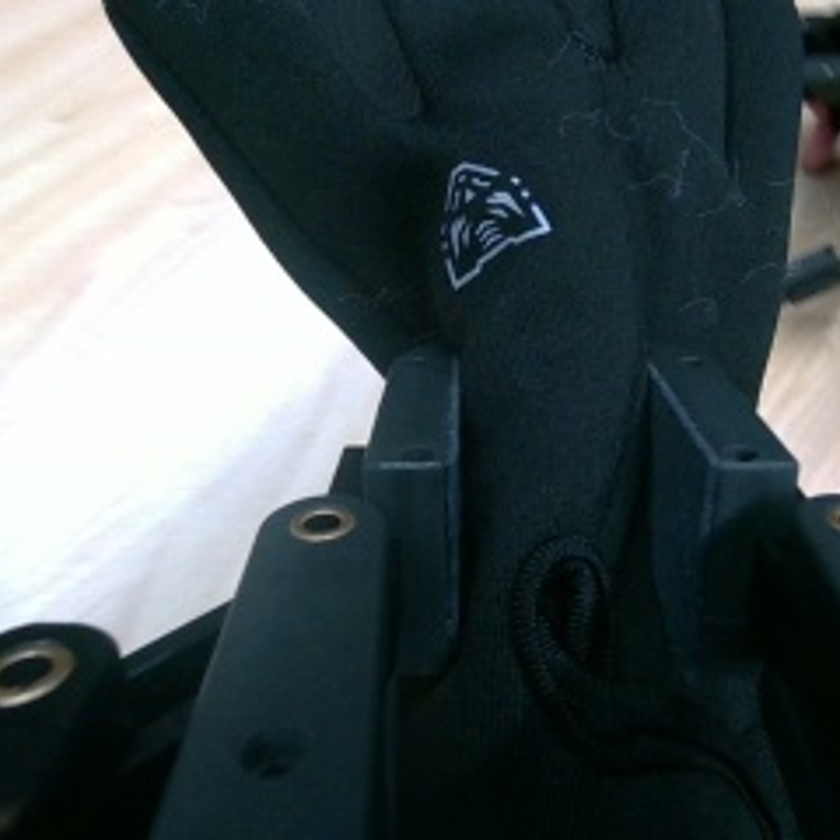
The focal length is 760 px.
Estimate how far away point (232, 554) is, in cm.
24.8
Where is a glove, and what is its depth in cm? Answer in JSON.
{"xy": [505, 166], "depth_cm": 10.4}
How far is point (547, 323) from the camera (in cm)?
9.8
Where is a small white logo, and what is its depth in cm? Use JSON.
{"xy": [495, 215], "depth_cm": 10.2}
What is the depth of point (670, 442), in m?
0.092
